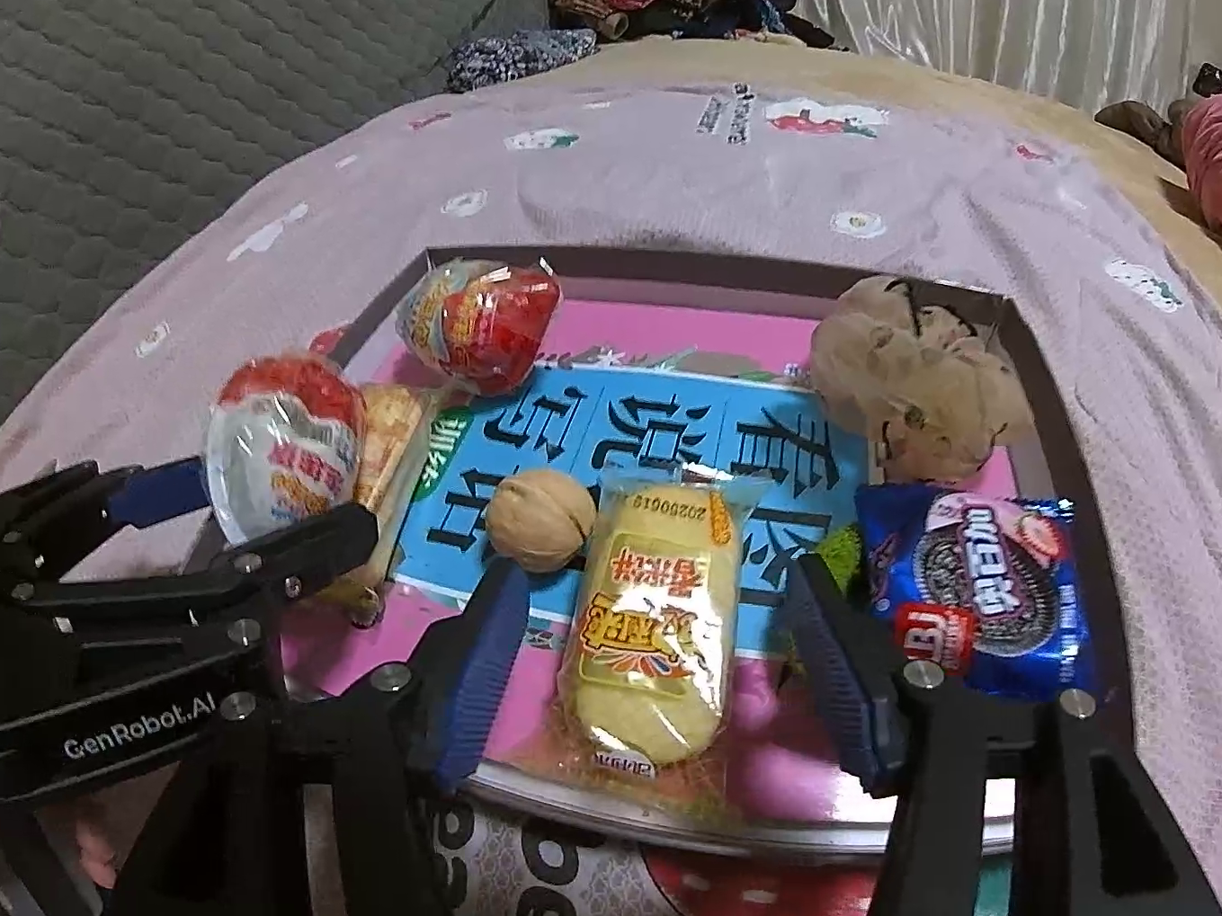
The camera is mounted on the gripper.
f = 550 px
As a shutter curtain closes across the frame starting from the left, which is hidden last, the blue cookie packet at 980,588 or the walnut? The blue cookie packet.
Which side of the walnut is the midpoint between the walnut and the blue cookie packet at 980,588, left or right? Right.
